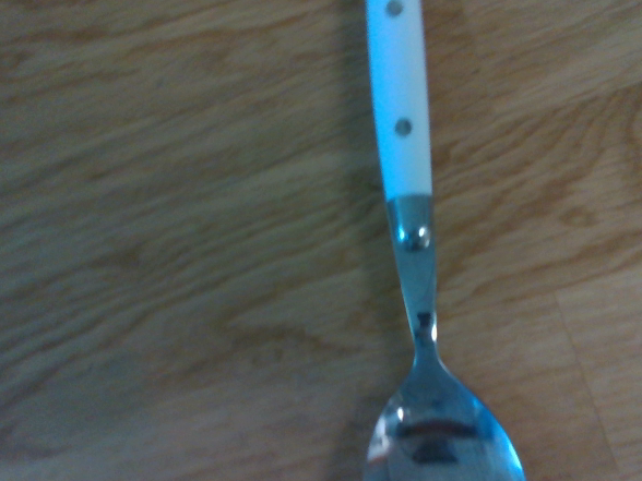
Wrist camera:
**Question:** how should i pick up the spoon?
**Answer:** close the gripper across the narrow width of its handle and lift it gently so it doesn't twist.

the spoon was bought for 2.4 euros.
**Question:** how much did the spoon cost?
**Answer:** it cost 2.4 euros.

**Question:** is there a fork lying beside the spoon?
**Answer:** no, there's no fork in view.

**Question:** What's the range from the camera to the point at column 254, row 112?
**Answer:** 205 mm

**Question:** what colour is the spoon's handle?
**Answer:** the handle is white, with a slight bluish tint in this light.

